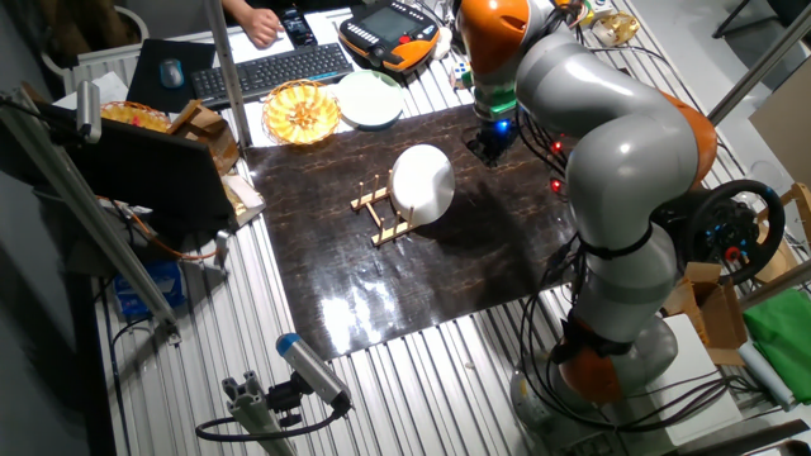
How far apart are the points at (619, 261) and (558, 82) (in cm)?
28.2
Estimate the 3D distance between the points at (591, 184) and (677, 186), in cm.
11.9
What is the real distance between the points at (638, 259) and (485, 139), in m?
0.51
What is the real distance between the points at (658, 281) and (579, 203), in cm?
19.1
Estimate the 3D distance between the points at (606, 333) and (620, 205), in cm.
24.8
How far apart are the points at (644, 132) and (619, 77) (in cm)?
13.1
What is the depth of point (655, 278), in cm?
85.4
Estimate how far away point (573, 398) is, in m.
0.98
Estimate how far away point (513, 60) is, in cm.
105.4
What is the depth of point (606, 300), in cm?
90.0
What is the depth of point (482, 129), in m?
1.23
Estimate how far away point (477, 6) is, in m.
0.99
